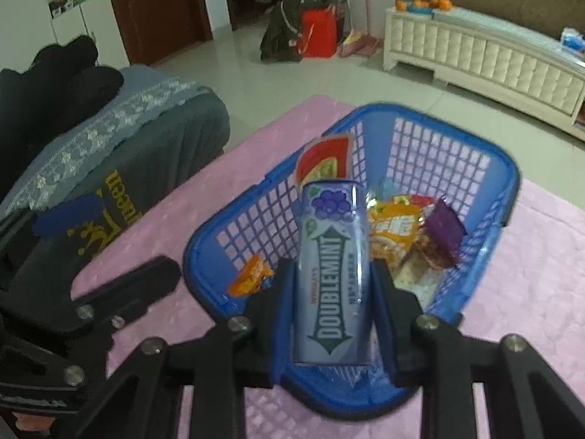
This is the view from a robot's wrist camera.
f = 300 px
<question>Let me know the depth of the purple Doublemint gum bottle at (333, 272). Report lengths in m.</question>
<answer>About 0.104 metres.</answer>
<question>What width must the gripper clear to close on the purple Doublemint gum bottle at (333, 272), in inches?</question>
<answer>Best guess: 1.1 inches.</answer>
